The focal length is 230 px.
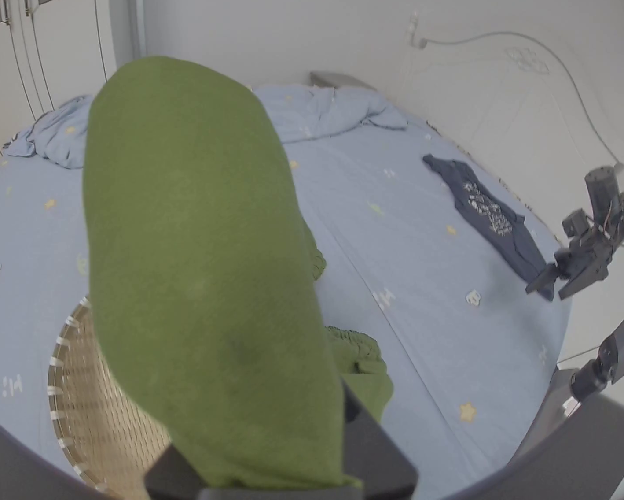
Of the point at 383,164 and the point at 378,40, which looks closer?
the point at 383,164

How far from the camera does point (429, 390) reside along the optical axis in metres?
0.310

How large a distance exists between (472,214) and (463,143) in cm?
62.5

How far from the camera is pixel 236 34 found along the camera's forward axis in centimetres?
97.8

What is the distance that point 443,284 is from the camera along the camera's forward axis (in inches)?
17.44

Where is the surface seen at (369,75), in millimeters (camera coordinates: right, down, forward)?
(471, -1259, 1384)

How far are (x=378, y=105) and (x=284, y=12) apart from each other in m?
0.976

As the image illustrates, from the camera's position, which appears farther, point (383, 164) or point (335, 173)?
point (383, 164)

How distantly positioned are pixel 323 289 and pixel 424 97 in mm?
1325

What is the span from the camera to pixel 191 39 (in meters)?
0.884

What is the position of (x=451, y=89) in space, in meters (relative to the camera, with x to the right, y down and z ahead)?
(0.763, -0.799, 0.924)

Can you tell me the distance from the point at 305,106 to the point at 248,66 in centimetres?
95.0

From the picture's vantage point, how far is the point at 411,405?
0.958ft

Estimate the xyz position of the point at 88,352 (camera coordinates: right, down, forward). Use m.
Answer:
(-0.259, 0.135, 0.184)

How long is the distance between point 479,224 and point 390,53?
4.185 ft

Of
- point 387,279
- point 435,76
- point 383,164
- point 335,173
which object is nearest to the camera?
point 387,279

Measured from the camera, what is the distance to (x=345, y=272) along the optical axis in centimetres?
40.5

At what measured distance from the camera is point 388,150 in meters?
0.760

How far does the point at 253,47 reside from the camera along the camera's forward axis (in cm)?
109.3

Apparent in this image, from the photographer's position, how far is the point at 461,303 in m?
0.424

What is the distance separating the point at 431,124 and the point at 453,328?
46.80 inches

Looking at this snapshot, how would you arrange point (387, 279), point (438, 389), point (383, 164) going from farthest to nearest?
point (383, 164)
point (387, 279)
point (438, 389)

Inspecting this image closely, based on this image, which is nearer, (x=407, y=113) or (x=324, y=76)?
(x=407, y=113)
